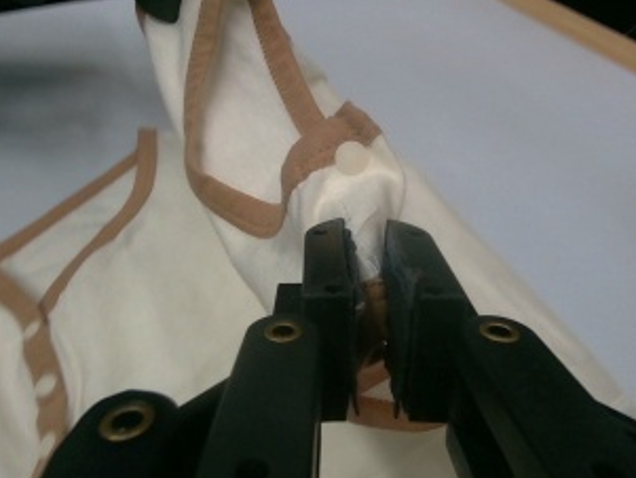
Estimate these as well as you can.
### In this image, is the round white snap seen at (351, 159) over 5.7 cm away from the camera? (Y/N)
Y

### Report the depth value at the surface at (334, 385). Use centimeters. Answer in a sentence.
From the lens, the surface at (334, 385) is about 7.8 cm away.

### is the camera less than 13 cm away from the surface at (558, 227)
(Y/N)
N

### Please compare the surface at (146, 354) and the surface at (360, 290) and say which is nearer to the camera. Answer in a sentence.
Of the surface at (146, 354) and the surface at (360, 290), the shallower in depth is the surface at (360, 290).

